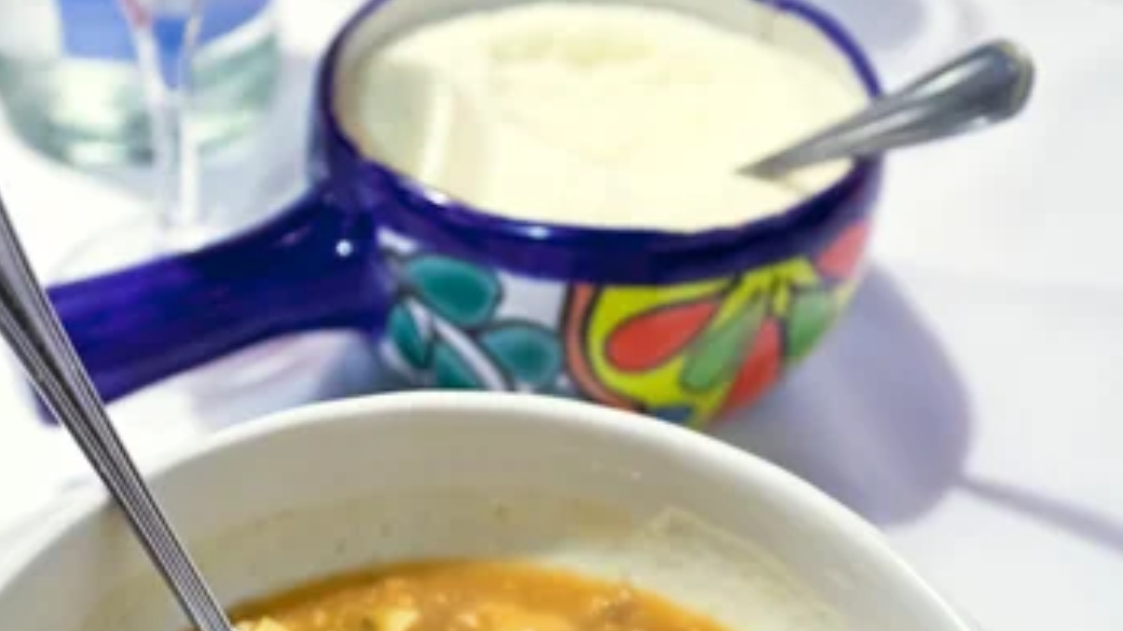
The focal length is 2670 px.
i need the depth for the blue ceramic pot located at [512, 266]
58.5cm
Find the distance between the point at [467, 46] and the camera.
67.5cm
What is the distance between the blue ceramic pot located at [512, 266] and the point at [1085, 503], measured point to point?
15.3cm
